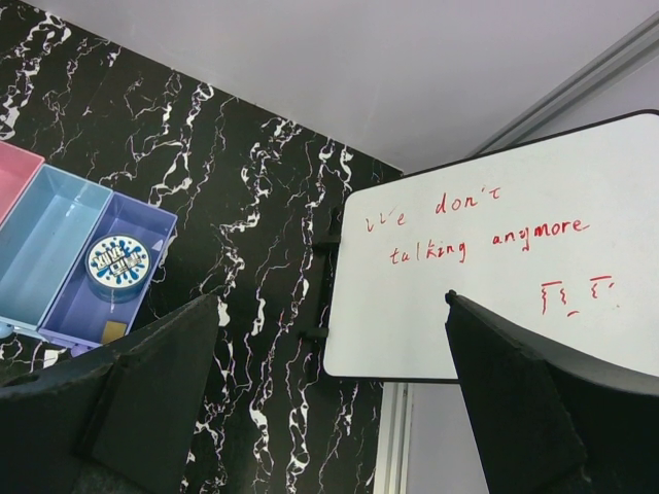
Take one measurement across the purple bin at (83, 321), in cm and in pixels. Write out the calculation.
Physical size ≈ 17.8 cm
Edges: (72, 351), (151, 206)
Apparent size = sqrt((151 - 72)^2 + (351 - 206)^2) = 165 px
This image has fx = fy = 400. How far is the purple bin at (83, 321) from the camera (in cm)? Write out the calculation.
Distance = focal length * physical size / apparent size = 400 * 17.8 / 165 = 43.2 cm
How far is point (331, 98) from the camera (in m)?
0.632
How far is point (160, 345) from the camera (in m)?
0.101
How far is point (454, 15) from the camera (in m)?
0.474
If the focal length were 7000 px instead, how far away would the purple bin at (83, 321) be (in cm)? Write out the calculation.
Distance = focal length * physical size / apparent size = 7000 * 17.8 / 165 = 755.2 cm
